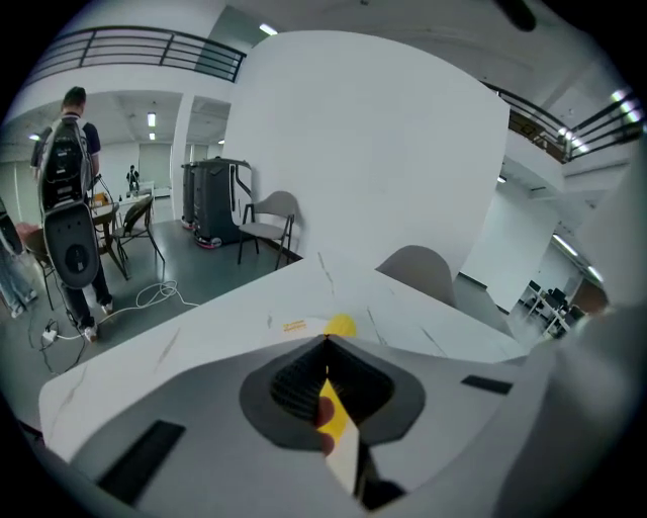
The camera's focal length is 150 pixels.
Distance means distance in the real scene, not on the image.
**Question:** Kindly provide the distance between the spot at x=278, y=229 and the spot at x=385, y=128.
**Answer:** The distance is about 1321 millimetres.

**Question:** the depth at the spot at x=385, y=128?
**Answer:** The camera is 940 millimetres from the spot at x=385, y=128.

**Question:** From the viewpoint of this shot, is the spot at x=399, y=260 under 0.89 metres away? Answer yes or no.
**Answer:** Yes

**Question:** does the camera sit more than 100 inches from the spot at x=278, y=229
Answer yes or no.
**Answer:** No

